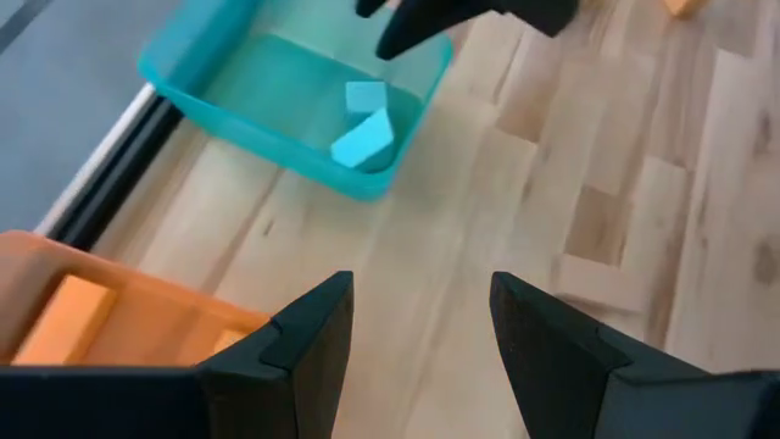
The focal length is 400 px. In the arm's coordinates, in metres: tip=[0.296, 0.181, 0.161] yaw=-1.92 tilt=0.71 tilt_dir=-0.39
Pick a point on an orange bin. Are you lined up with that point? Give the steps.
Orange bin: pixel (110, 318)
Going straight down, the gripper lands at: (399, 338)
Offset right in the picture ≈ -0.195 m
Offset up in the picture ≈ 0.012 m
Picture right, in the arm's axes = (cos(yaw), sin(yaw)) = (cos(-1.92), sin(-1.92)) = (-0.342, -0.940)
Picture up, in the arm's axes = (-sin(yaw), cos(yaw)) = (0.940, -0.342)
Move = offset right × picture right + offset up × picture up = -0.195 × (-0.342, -0.940) + 0.012 × (0.940, -0.342) = (0.078, 0.179) m
New position = tip + move = (0.296, 0.181) + (0.078, 0.179) = (0.374, 0.360) m
Length of the move = √(0.078² + 0.179²) = 0.195 m
Lined up (within 0.02 m)? 0.195 ≥ 0.02, so no
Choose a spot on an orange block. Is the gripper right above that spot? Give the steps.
Orange block: pixel (73, 304)
Going straight down, the gripper lands at: (399, 338)
Offset right in the picture ≈ -0.210 m
Offset up in the picture ≈ 0.018 m
Picture right, in the arm's axes = (cos(yaw), sin(yaw)) = (cos(-1.92), sin(-1.92)) = (-0.342, -0.940)
Picture up, in the arm's axes = (-sin(yaw), cos(yaw)) = (0.940, -0.342)
Move = offset right × picture right + offset up × picture up = -0.210 × (-0.342, -0.940) + 0.018 × (0.940, -0.342) = (0.089, 0.191) m
New position = tip + move = (0.296, 0.181) + (0.089, 0.191) = (0.385, 0.372) m
Length of the move = √(0.089² + 0.191²) = 0.211 m
Lined up (within 0.02 m)? 0.211 ≥ 0.02, so no
